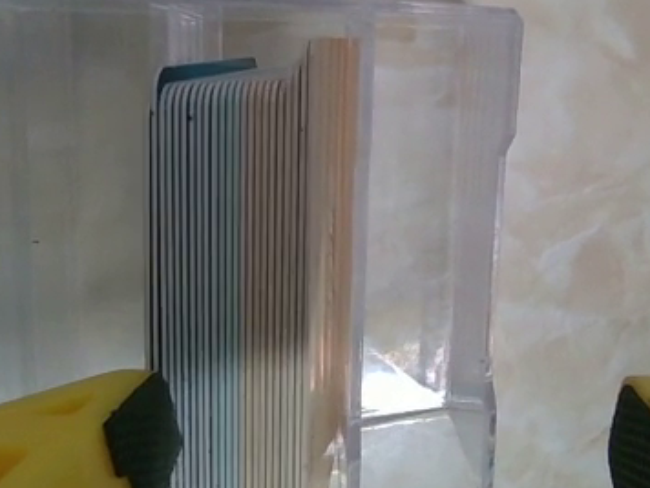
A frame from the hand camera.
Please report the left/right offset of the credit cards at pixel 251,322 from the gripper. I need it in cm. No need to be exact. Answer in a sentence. To line the gripper up with the credit cards at pixel 251,322, it needs to move 2 cm to the left.
